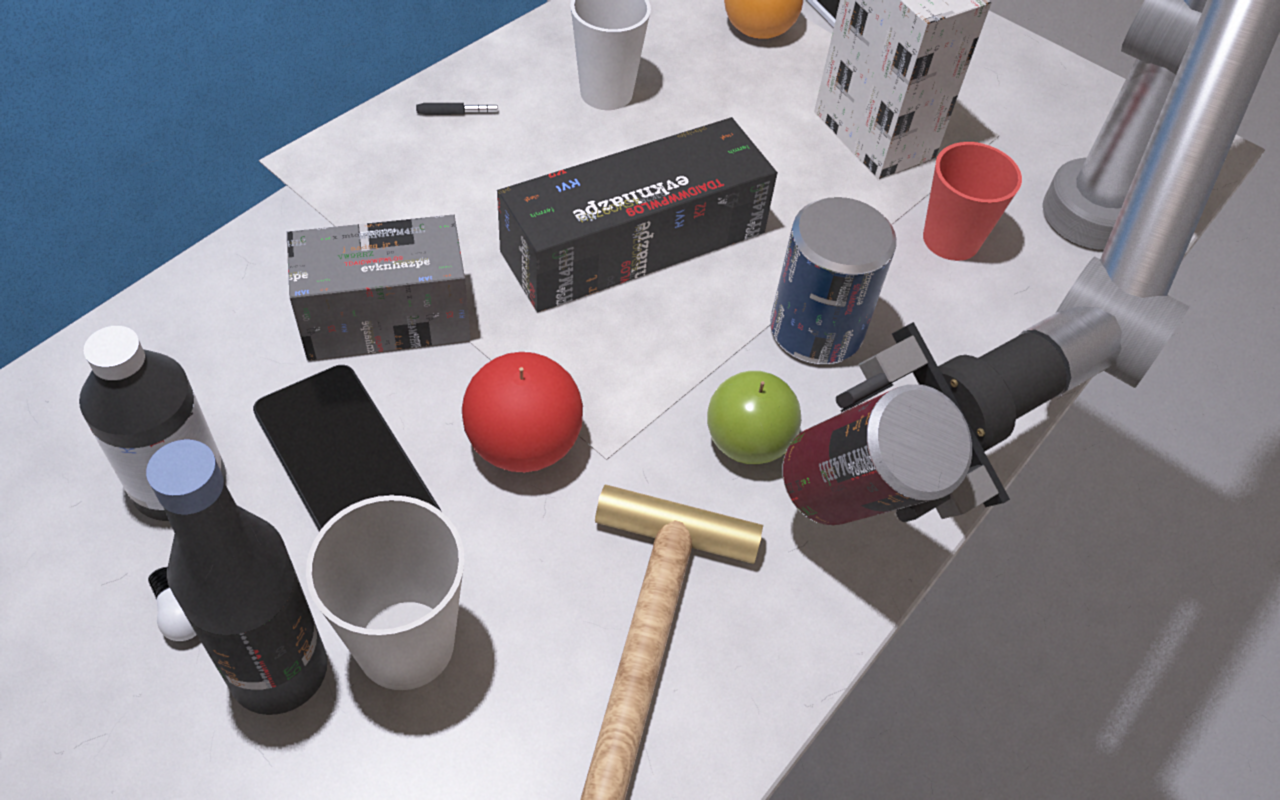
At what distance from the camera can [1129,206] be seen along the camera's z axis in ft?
2.472

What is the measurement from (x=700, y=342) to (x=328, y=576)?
1.141 feet

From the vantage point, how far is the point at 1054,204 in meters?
0.966

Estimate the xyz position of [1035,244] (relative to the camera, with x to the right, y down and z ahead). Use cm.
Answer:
(33.3, -13.1, 96.9)

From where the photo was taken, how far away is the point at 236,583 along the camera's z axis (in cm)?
57.4

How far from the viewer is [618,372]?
0.859 meters

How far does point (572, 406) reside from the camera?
766 mm

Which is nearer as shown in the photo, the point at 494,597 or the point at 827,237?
the point at 494,597

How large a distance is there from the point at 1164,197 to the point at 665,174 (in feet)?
1.159

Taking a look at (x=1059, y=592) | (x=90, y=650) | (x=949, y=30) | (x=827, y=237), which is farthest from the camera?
(x=1059, y=592)

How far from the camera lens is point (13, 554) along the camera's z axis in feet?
2.440

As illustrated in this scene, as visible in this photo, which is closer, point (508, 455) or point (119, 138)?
point (508, 455)

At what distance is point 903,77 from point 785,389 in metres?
0.302

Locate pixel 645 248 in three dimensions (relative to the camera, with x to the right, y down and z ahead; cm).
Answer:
(0.4, -11.7, 89.1)

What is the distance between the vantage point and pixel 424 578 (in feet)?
2.341

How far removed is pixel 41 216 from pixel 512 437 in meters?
0.693

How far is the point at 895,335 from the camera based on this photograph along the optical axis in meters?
0.728

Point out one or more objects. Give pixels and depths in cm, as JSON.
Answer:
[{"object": "cup", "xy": [390, 587], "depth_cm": 72.1}]
